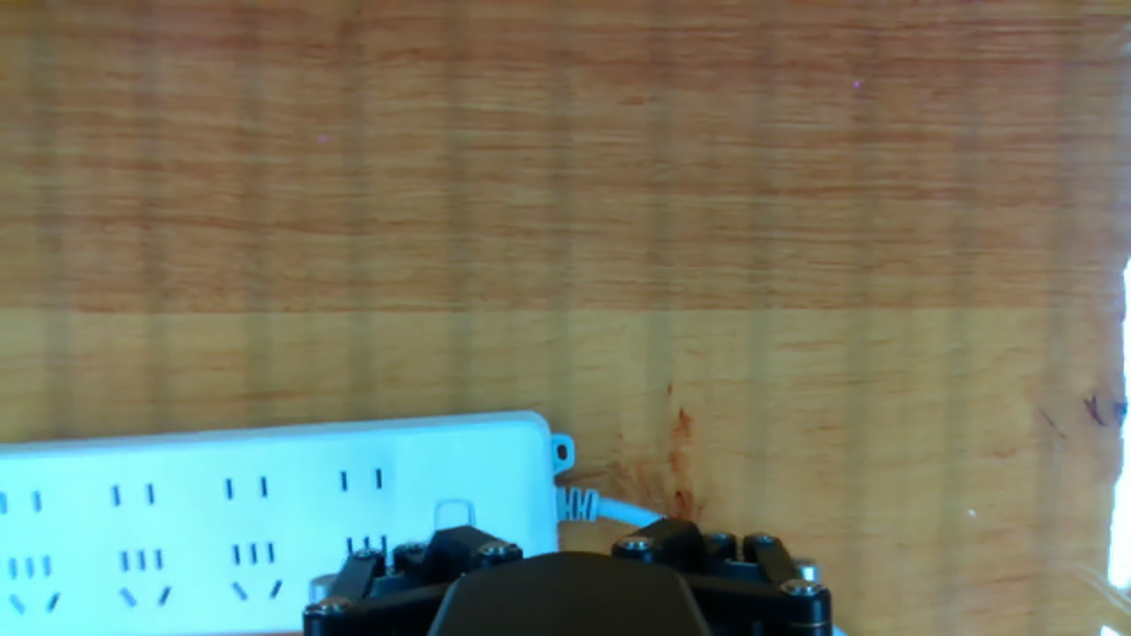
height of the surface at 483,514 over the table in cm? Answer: 2.7
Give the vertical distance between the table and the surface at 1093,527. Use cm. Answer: 0.0
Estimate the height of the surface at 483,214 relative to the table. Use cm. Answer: 0.0
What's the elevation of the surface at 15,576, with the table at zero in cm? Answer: 3.0
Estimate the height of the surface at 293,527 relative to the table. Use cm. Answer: 2.9
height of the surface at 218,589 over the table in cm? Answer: 2.9
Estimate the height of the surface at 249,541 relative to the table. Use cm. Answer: 2.9
